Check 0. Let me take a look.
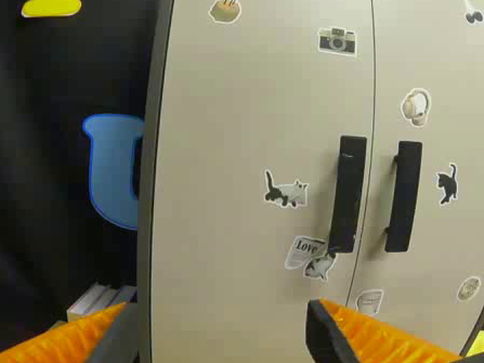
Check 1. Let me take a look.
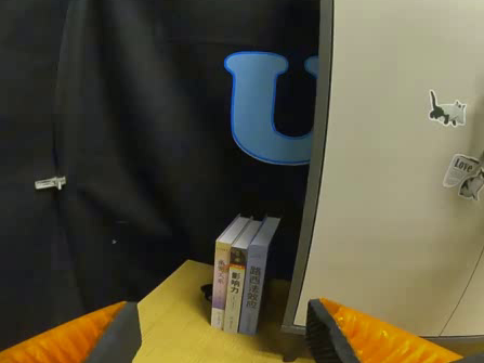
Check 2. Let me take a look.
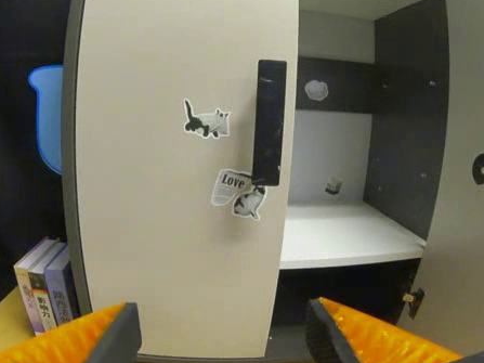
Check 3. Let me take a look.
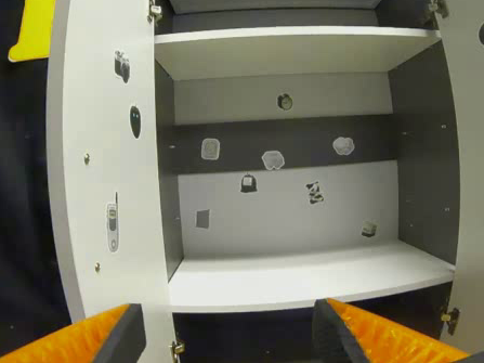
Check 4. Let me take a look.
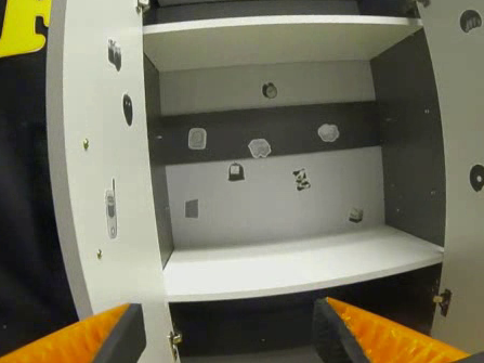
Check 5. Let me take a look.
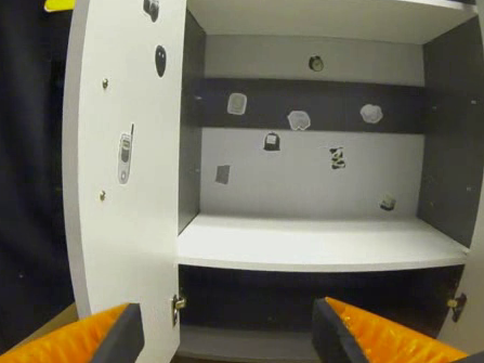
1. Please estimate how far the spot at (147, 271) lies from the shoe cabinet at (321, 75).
54.5 cm
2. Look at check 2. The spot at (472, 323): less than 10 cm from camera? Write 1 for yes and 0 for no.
0
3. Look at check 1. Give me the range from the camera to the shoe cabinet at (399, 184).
42.3 cm
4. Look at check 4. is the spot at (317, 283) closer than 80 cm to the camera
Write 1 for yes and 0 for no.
1
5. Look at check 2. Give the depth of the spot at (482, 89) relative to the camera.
34.9 cm
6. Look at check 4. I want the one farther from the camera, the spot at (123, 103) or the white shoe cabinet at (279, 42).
the white shoe cabinet at (279, 42)
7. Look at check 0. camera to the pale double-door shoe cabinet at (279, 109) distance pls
39.4 cm
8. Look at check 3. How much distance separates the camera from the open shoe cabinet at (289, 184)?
72.0 cm
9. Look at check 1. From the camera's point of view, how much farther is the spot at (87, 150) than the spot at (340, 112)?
51.0 cm
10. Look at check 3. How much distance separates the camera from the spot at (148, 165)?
40.8 cm
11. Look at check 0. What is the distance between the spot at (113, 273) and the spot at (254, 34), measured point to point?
75.5 cm
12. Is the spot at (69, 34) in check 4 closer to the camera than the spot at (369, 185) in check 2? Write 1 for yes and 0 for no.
1
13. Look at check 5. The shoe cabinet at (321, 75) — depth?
67.2 cm
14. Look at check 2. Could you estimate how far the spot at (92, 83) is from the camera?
35.1 cm
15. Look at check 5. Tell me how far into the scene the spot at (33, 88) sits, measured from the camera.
77.2 cm
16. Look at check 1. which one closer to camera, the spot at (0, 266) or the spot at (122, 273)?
the spot at (0, 266)
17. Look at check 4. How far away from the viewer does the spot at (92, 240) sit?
24.4 cm
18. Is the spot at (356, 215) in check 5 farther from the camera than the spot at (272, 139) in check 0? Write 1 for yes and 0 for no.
1
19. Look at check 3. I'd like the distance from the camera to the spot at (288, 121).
71.1 cm
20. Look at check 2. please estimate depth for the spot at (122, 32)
33.9 cm
